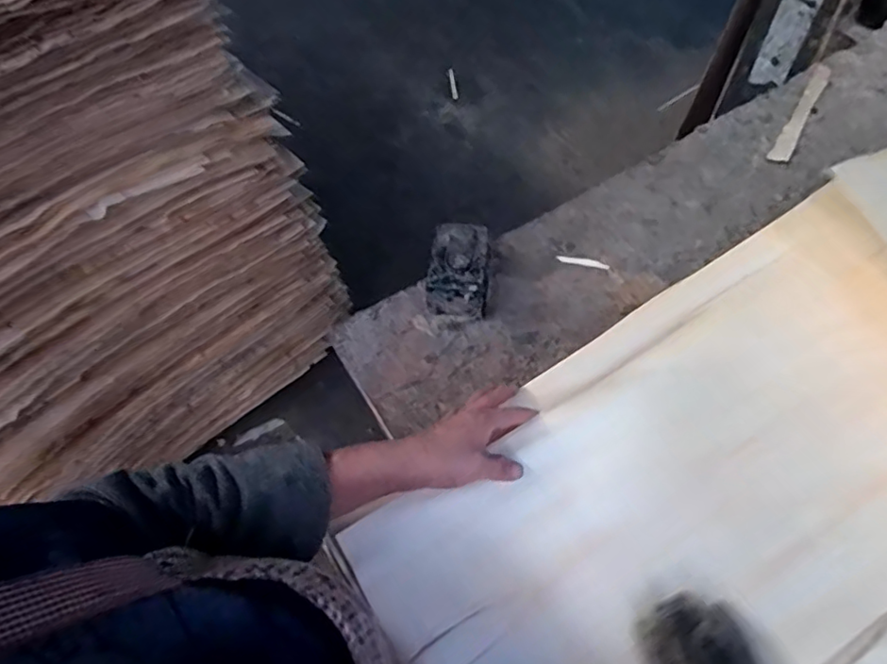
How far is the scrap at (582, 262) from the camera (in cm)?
77.8
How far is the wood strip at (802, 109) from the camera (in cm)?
89.1
